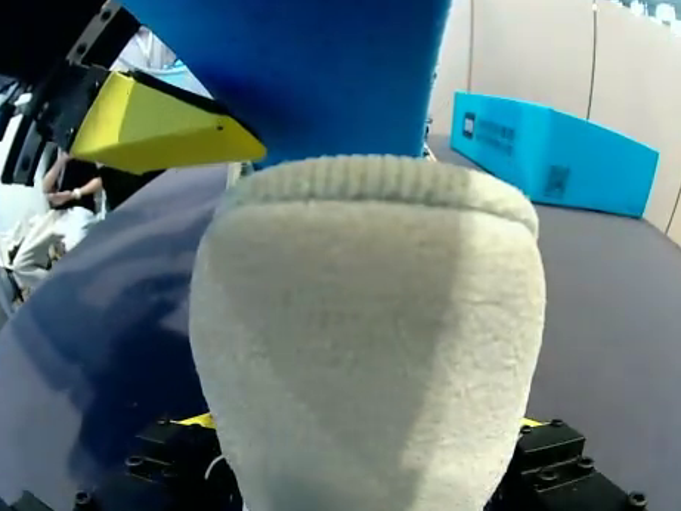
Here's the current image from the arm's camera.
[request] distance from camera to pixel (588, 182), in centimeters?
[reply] 35 centimeters.
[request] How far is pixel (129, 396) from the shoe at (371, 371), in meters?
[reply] 0.16 meters.
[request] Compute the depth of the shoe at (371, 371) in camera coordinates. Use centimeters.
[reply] 5 centimeters.
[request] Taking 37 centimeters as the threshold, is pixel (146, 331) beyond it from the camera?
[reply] No.
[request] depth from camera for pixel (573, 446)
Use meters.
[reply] 0.05 meters.
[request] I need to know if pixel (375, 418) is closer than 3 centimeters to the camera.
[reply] No.
